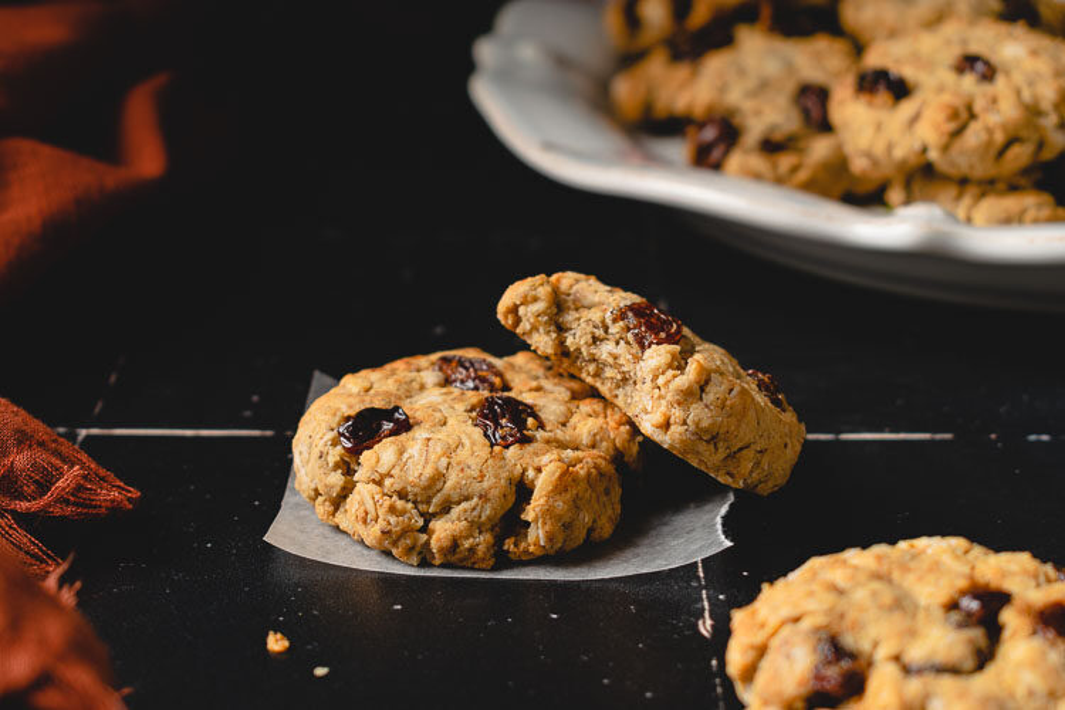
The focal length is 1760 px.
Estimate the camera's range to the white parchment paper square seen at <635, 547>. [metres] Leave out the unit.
0.334
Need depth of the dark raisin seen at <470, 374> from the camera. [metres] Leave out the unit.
0.355
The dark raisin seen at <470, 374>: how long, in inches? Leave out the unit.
0.6
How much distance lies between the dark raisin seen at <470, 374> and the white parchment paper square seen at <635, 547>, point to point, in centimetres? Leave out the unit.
5.0
